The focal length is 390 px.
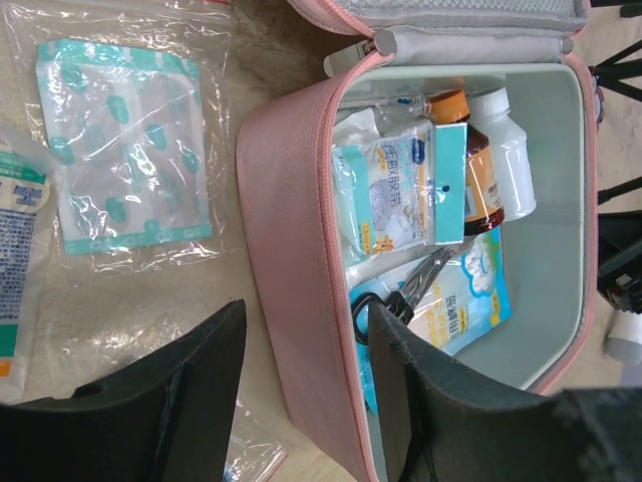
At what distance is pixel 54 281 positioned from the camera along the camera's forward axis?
167mm

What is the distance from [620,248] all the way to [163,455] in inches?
15.30

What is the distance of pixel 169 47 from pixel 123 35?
0.019 m

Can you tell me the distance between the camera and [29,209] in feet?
0.512

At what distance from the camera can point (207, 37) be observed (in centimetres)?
19.5

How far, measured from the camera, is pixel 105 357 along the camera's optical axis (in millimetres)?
183

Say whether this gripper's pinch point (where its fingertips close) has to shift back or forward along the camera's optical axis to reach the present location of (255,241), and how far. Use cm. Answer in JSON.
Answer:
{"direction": "forward", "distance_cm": 6.1}

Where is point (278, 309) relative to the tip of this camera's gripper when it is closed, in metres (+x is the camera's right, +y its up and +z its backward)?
(-0.018, -0.011, -0.062)

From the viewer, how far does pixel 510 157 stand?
0.291 metres

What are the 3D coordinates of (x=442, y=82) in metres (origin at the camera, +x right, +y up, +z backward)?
(0.069, 0.097, -0.233)

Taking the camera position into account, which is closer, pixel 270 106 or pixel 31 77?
pixel 31 77

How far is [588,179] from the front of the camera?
297 mm

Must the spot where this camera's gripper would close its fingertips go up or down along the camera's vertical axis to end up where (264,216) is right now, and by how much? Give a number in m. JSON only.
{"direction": "up", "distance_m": 0.038}

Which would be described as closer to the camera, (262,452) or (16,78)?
(16,78)

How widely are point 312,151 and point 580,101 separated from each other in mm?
243

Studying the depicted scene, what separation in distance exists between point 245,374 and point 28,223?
0.133m

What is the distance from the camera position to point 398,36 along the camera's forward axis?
165 mm

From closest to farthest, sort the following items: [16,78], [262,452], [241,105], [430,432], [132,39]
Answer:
1. [430,432]
2. [16,78]
3. [132,39]
4. [241,105]
5. [262,452]

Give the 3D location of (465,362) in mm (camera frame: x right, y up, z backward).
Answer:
(114, -97, -320)

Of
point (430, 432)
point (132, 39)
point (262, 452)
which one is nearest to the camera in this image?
point (430, 432)

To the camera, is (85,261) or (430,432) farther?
(85,261)

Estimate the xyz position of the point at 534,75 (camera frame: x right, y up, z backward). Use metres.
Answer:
(0.146, 0.119, -0.274)

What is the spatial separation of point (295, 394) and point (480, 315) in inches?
7.34

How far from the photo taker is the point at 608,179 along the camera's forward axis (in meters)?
0.546

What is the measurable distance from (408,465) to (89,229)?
0.162m

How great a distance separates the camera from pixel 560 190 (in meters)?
0.312

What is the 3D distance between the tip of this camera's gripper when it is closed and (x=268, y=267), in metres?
0.062
